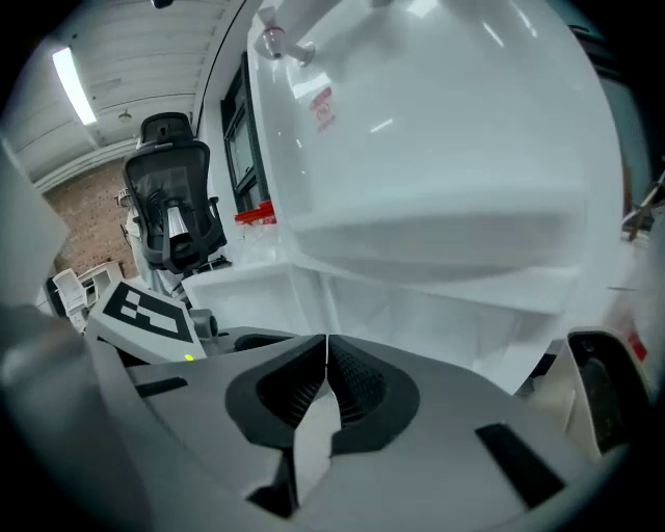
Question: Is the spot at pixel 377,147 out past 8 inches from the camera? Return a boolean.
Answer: false

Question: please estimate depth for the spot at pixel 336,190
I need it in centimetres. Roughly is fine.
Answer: It's 16 centimetres away.

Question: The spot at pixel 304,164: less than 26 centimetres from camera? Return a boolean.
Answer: true

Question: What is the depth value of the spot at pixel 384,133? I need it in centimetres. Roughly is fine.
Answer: Its depth is about 10 centimetres.

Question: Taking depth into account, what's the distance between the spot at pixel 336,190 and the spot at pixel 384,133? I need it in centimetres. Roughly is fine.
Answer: Looks like 7 centimetres.

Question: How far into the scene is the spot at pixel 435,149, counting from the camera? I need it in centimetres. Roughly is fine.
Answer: Depth: 8 centimetres.

